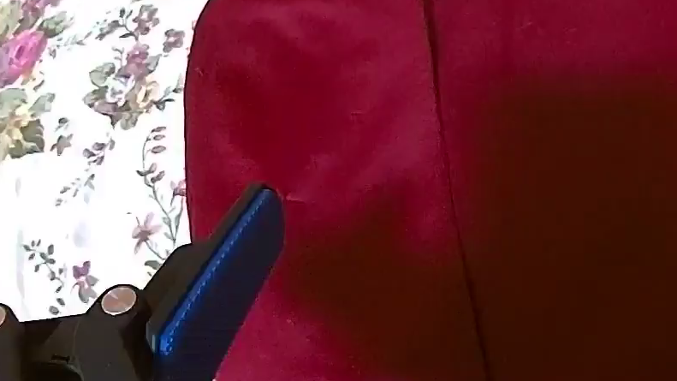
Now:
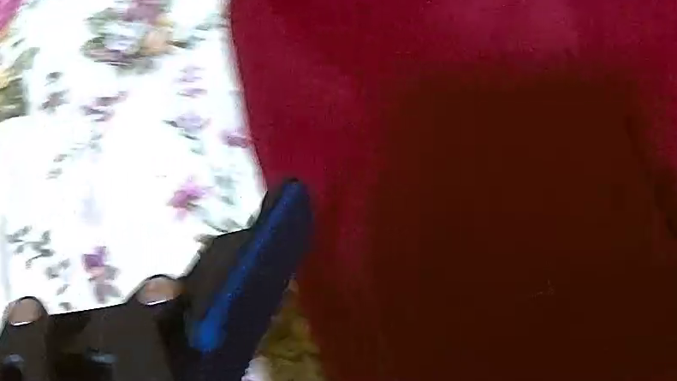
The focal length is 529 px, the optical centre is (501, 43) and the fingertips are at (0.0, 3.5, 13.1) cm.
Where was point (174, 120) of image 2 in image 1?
[143, 171]
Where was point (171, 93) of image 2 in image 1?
[144, 148]
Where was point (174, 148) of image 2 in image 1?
[141, 193]
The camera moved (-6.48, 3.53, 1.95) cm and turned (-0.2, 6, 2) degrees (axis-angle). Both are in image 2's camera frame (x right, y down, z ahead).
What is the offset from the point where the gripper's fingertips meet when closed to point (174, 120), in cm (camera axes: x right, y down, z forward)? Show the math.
Same point in image 1: (143, 171)
Lens distortion: too large to triangulate
Depth by eye ≈ 15.4 cm
Right of the camera ≈ -11.2 cm
Down from the camera ≈ 2.6 cm
From the fingertips = (right, down, depth) − fingertips = (-11.2, 2.6, 15.4) − (0.0, 3.5, 13.1) = (-11.2, -0.9, 2.3) cm
Would the fingertips close on that exact spot? no
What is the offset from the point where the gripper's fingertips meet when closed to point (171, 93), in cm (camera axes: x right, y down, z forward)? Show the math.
Same point in image 1: (144, 148)
Lens distortion: too large to triangulate
Depth by eye ≈ 16.3 cm
Right of the camera ≈ -11.9 cm
Down from the camera ≈ 1.8 cm
From the fingertips = (right, down, depth) − fingertips = (-11.9, 1.8, 16.3) − (0.0, 3.5, 13.1) = (-11.9, -1.7, 3.2) cm
Would the fingertips close on that exact spot? no
